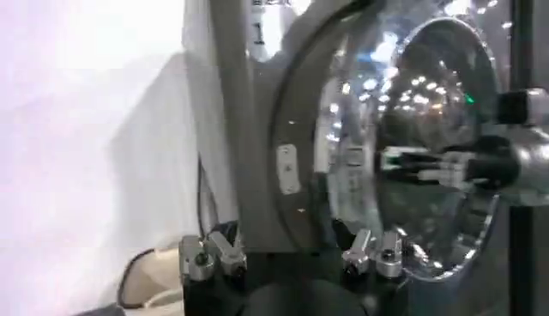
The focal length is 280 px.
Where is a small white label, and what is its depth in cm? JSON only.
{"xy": [286, 151], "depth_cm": 47.3}
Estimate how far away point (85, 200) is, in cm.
113.6
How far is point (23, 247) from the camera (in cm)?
107.6
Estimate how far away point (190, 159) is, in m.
1.26
